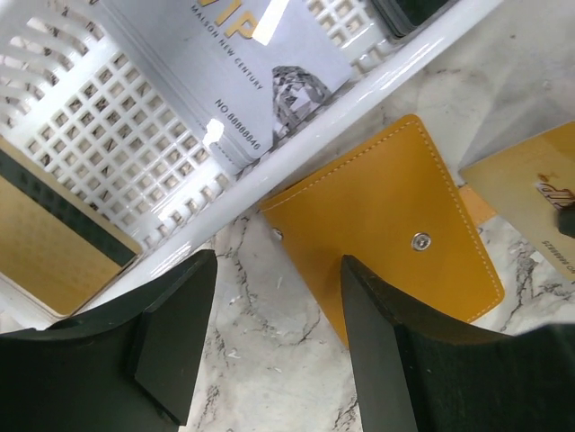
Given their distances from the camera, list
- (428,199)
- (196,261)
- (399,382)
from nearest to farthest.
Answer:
1. (399,382)
2. (196,261)
3. (428,199)

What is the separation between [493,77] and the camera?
0.506 ft

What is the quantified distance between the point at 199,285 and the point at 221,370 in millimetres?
91

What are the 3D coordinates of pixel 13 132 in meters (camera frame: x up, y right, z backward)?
(0.040, -0.128, -0.161)

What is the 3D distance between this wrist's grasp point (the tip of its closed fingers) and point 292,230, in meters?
0.018

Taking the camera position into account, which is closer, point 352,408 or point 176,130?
point 176,130

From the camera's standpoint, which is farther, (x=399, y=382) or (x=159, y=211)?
(x=159, y=211)

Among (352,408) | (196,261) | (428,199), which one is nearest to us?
(196,261)

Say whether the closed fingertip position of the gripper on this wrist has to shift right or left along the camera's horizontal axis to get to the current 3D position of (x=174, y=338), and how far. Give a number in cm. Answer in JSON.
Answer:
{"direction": "left", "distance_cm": 2.6}

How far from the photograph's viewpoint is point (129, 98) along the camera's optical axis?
0.514ft

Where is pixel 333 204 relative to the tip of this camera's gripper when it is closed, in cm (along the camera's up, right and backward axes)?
(2.6, 2.5, -0.5)

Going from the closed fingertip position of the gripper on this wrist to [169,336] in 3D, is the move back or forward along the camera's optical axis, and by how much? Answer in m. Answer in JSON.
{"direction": "back", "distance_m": 0.054}

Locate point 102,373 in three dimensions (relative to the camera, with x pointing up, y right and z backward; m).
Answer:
(-0.027, -0.033, -0.062)

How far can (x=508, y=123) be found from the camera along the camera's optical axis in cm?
15.9

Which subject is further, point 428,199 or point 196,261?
point 428,199

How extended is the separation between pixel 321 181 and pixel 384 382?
9.0 cm

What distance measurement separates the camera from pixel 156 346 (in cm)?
8.6

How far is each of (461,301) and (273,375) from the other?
10.5 cm

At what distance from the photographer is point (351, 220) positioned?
6.12 inches

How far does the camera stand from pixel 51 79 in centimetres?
15.5

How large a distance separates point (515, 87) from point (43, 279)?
0.212m

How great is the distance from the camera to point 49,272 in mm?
134

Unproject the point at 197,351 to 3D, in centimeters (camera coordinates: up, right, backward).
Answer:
(-4.5, -3.2, -12.2)

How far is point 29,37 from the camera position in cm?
15.1

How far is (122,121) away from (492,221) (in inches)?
7.15

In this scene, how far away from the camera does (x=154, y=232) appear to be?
17.2 centimetres

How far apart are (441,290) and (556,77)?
10.7 cm
